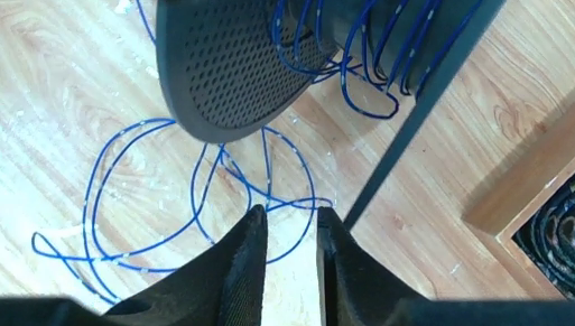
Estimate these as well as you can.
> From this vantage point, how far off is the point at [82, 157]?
The depth is 29 centimetres.
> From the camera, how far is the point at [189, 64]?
14 centimetres or so.
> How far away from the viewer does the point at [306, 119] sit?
Roughly 30 centimetres from the viewpoint.
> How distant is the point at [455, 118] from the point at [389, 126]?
The distance is about 4 centimetres.
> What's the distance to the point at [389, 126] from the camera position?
Somewhere near 30 centimetres.
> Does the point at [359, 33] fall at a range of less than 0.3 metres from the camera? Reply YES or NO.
YES
